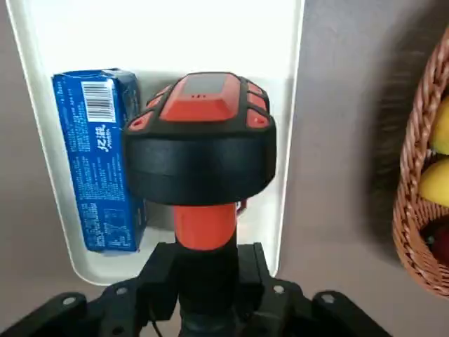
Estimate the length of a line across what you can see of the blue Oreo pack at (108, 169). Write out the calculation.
True size ≈ 17.3 cm
Edge pixels: (92, 70), (122, 250)
Apparent size = √((122 − 92)² + (250 − 70)²) = 182 px
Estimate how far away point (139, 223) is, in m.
0.29
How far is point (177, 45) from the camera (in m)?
0.26
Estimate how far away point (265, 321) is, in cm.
8.5
